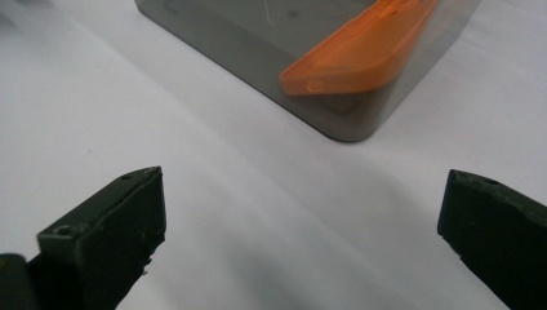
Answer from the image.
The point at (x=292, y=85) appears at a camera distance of 6.9 inches.
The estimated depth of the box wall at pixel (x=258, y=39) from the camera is 8.4 inches.
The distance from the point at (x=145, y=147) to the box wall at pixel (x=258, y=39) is 4.6 inches.
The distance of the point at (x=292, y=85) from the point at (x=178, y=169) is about 3.3 inches.
